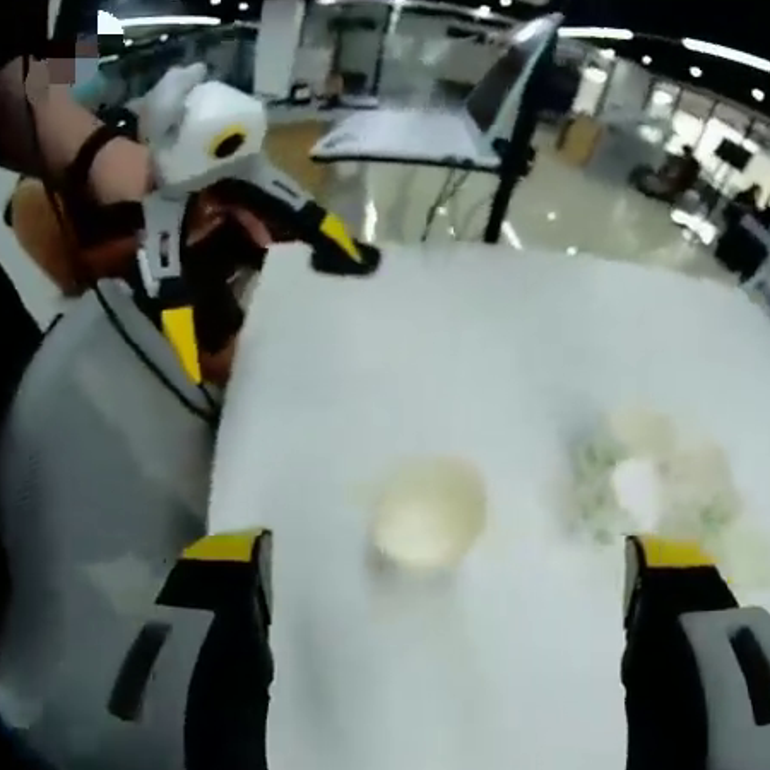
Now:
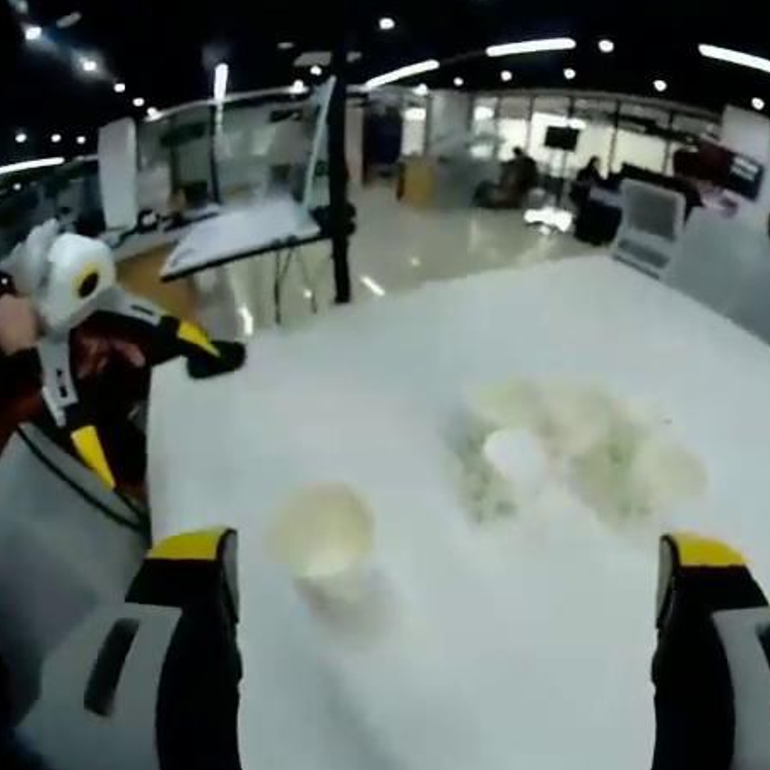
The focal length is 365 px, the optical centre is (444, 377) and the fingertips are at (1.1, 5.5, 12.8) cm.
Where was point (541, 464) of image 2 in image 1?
[656, 506]
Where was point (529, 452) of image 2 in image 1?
[650, 492]
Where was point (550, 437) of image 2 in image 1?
[665, 477]
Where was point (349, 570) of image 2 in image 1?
[439, 560]
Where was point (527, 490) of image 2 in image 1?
[635, 531]
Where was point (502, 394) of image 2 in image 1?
[642, 421]
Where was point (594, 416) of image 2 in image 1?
[710, 473]
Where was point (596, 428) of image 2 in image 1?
[706, 485]
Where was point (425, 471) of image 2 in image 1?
[535, 463]
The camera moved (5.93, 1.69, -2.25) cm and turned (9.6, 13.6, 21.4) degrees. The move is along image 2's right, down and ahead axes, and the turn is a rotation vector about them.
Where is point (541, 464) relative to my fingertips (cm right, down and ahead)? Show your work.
Same point in image 1: (656, 506)
Lens distortion: too large to triangulate
Depth by eye ≈ 26.5 cm
Right of the camera ≈ 7.3 cm
Down from the camera ≈ 6.6 cm
From the fingertips = (right, down, depth) - fingertips = (7.3, 6.6, 26.5) - (1.1, 5.5, 12.8) = (6.2, 1.1, 13.7) cm
Between the fingers? no
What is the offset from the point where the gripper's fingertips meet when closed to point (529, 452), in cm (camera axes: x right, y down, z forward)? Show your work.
Same point in image 1: (650, 492)
Lens distortion: too large to triangulate
Depth by eye ≈ 27.2 cm
Right of the camera ≈ 6.5 cm
Down from the camera ≈ 5.8 cm
From the fingertips = (right, down, depth) - fingertips = (6.5, 5.8, 27.2) - (1.1, 5.5, 12.8) = (5.4, 0.3, 14.4) cm
Between the fingers? no
